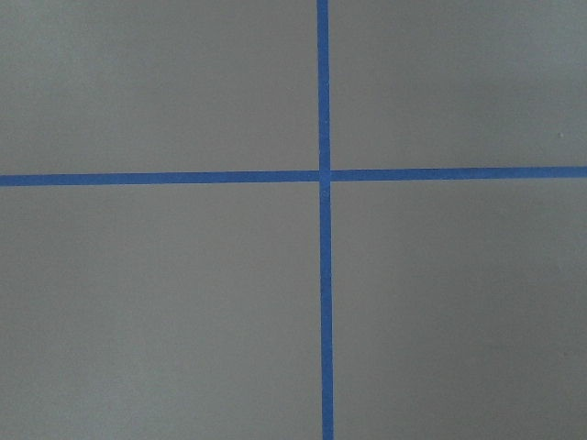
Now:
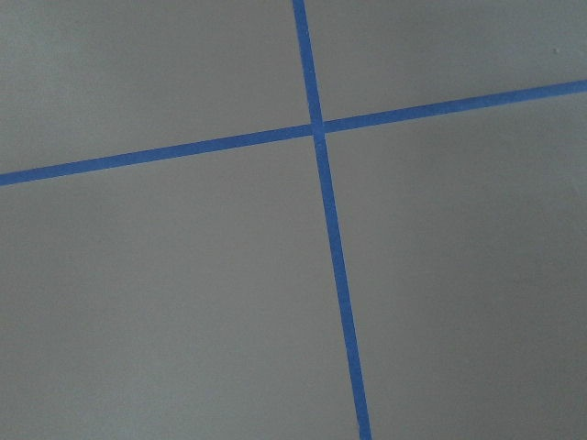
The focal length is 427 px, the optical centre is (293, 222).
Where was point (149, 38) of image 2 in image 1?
[179, 67]
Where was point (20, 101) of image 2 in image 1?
[48, 108]
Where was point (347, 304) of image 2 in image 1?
[328, 345]
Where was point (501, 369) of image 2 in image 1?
[465, 428]
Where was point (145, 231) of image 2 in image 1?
[148, 248]
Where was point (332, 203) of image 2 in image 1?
[328, 248]
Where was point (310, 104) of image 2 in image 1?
[321, 151]
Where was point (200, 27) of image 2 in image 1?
[228, 65]
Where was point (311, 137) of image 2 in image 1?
[317, 183]
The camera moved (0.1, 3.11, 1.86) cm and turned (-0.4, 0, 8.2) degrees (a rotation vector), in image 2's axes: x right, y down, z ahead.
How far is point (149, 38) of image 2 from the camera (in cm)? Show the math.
Same point in image 1: (179, 67)
Lens distortion: small
Without the rotation = (179, 67) rotated by (0.4, 0, -8.2) degrees = (158, 82)
Disparity in y = 82 - 38 = 44 px
Pixels from centre = 82 - 222 = -140 px
Depth = (focal length * move down - pixels from centre * move ahead) / disparity = (427 * 3.11 - (-140) * 1.86) / 44 = (1327.97 - (-260.4)) / 44 = 1588.37 / 44 = 36.1 cm
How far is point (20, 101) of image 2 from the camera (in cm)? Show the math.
Same point in image 1: (48, 108)
Lens distortion: small
Without the rotation = (48, 108) rotated by (0.4, 0, -8.2) degrees = (34, 141)
Disparity in y = 141 - 101 = 40 px
Pixels from centre = 141 - 222 = -81 px
Depth = (focal length * move down - pixels from centre * move ahead) / disparity = (427 * 3.11 - (-81) * 1.86) / 40 = (1327.97 - (-150.66)) / 40 = 1478.63 / 40 = 37.0 cm
